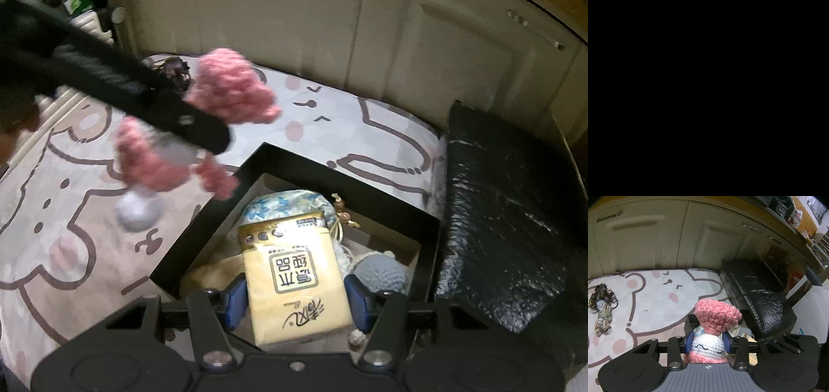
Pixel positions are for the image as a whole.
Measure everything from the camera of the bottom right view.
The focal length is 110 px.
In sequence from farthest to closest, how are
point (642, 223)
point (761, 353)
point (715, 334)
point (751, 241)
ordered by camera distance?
point (751, 241) > point (642, 223) > point (715, 334) > point (761, 353)

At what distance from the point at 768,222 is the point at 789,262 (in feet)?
0.969

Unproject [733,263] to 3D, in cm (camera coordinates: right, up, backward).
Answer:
(10.1, 15.3, -44.1)

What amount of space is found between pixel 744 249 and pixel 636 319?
0.471 metres

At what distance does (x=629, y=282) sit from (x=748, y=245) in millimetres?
499

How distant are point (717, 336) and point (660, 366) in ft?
0.251

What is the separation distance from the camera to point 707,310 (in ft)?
0.391

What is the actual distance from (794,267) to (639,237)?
0.769 meters

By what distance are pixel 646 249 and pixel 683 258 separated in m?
0.156

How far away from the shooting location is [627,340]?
0.719ft

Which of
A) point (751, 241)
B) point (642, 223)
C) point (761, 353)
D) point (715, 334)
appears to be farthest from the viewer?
point (751, 241)

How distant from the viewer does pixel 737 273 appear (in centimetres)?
40.5

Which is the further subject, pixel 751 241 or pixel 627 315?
pixel 751 241

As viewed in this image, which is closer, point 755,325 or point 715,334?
point 715,334

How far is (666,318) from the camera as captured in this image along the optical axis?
0.296 meters

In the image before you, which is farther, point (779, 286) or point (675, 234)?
point (779, 286)

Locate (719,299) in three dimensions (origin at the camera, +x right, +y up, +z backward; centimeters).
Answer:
(3.3, 0.2, -38.6)

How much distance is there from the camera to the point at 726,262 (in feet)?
1.416

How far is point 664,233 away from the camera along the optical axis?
31.0cm

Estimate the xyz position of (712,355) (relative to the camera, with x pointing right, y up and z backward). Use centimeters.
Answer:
(0.3, -5.3, -9.9)

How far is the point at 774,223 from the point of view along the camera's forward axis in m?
0.301

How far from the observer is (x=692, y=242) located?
0.382 m

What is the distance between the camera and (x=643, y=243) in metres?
0.315
